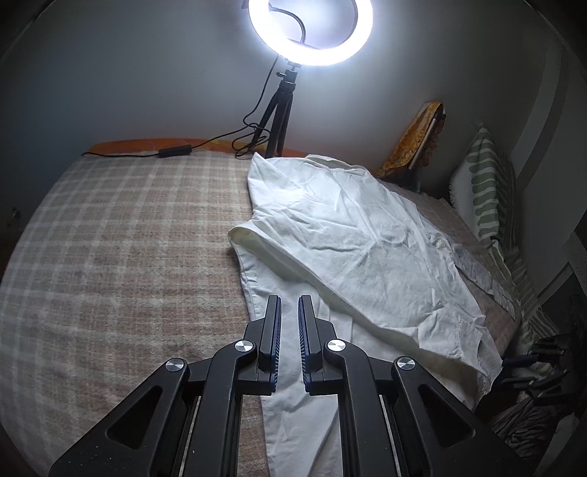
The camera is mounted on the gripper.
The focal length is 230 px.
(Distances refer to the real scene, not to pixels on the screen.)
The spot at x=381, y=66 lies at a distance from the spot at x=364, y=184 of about 33 cm.
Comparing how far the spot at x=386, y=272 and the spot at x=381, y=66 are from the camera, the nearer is the spot at x=386, y=272.
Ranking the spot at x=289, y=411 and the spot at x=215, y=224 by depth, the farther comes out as the spot at x=215, y=224.
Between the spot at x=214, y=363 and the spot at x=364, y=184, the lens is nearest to the spot at x=214, y=363.
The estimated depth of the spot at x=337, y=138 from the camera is 56 cm.
